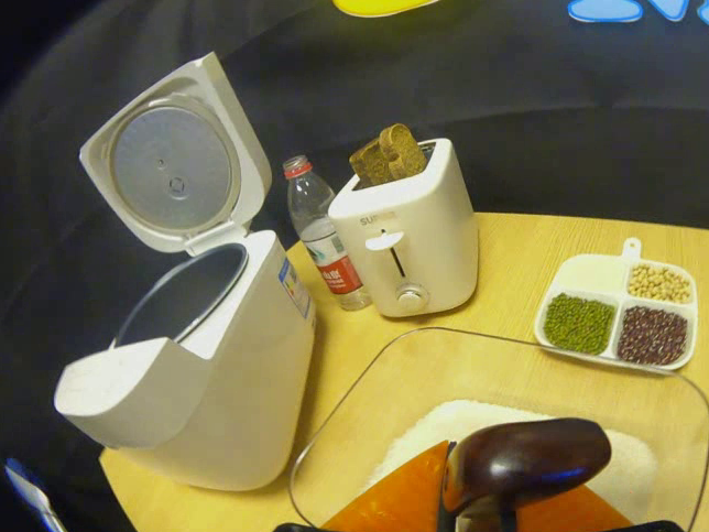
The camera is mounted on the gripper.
> What is the depth separation between point (541, 481) and the rice cooker @ (207, 380), the farther of the two? Give it in m. Digits only.
0.168
> Is the wooden spoon @ (526, 452) less than 0.035 m away from where the picture was taken? True or false?
False.
> Along the viewing direction, how far away is point (383, 462)? Give it in m. Digits only.
0.255
> Which one is closer up, point (532, 311) or point (610, 365)?
point (610, 365)
> Which lies at a shorter distance from the camera: point (227, 327) or point (538, 184)?
point (227, 327)
> Say the depth of point (326, 384). Give it in m. Digits only.
0.367
> Checking: how far is the wooden spoon @ (526, 452) from the rice cooker @ (207, 380)? Give it in m. Digits only.
0.220
